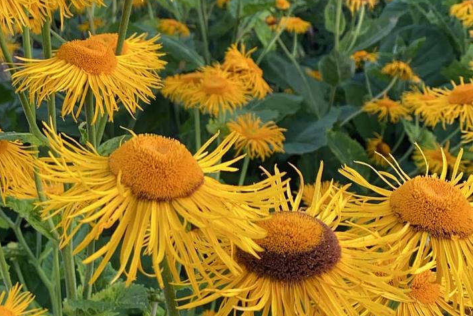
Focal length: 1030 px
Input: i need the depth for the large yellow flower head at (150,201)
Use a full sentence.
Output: The camera sees the large yellow flower head at (150,201) at a depth of 16.2 in.
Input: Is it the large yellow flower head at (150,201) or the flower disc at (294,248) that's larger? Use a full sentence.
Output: Going by longest dimension, the larger of the large yellow flower head at (150,201) and the flower disc at (294,248) is the large yellow flower head.
